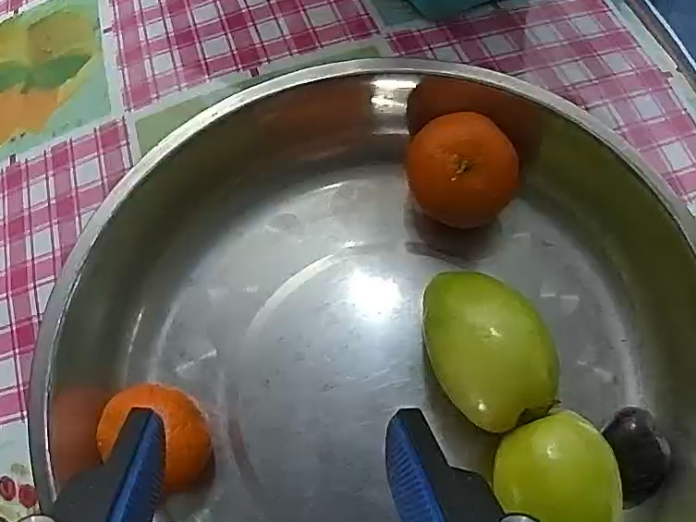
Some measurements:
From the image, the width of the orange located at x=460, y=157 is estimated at 3.8cm.
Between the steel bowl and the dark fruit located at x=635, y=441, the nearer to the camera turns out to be the dark fruit.
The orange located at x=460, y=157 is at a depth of 17.4cm.
